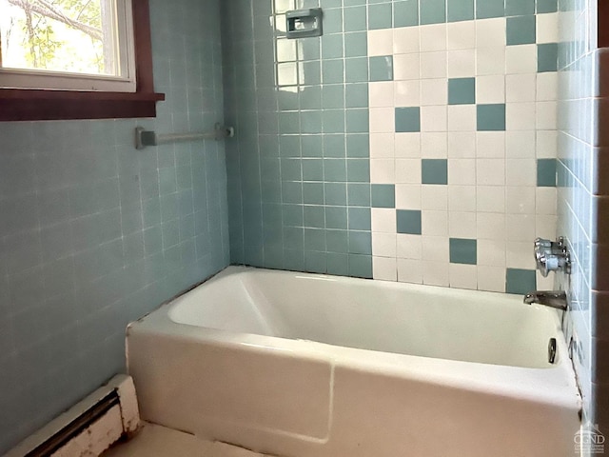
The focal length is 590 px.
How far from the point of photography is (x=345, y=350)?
1742 mm

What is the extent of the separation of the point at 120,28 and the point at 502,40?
1319 mm

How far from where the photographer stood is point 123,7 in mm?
2020

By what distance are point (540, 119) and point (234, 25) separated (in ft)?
4.22

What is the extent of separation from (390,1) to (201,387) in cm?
154

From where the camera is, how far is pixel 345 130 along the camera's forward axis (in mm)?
2357

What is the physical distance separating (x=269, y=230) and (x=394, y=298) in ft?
2.04

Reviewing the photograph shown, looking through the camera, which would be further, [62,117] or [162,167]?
[162,167]

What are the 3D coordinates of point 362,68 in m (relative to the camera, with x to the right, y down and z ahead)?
(0.22, -0.62, 2.29)

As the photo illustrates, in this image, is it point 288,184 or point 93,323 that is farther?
point 288,184

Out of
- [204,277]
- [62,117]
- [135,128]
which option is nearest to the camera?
[62,117]

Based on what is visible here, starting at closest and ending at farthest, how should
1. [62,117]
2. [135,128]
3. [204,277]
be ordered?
1. [62,117]
2. [135,128]
3. [204,277]

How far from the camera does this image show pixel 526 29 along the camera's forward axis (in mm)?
2041

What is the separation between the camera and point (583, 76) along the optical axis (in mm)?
1321

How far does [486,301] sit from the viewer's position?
7.09 ft

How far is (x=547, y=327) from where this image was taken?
1.98m

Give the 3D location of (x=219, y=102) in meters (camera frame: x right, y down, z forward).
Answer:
(-0.36, -0.54, 2.54)

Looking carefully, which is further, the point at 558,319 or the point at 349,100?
the point at 349,100

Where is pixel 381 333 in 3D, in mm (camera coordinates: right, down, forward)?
(303, 416, 2348)

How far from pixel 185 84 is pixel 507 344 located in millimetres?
1551

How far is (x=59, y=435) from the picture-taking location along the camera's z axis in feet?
5.59

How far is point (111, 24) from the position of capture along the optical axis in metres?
2.00

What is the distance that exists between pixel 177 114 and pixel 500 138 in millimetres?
1207
